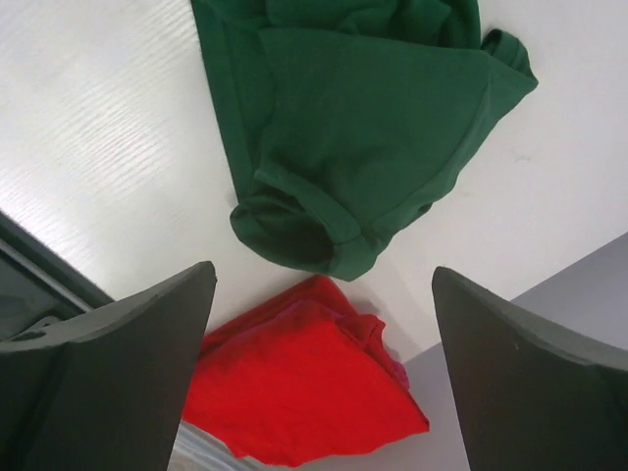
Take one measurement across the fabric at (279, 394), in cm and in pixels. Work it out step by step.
Physical size ≈ 22.2 cm
Opposite edges: (205, 429), (384, 347)
Size in pixels = sqrt((384 - 205)^2 + (429 - 347)^2) = 197 px
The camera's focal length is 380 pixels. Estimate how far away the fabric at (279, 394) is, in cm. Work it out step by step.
Depth = focal length * physical size / size in pixels = 380 * 22.2 / 197 = 42.8 cm
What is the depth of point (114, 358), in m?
0.082
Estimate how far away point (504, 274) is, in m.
0.506
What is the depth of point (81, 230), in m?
0.365
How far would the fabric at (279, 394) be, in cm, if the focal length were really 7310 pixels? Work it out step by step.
Depth = focal length * physical size / size in pixels = 7310 * 22.2 / 197 = 823.8 cm
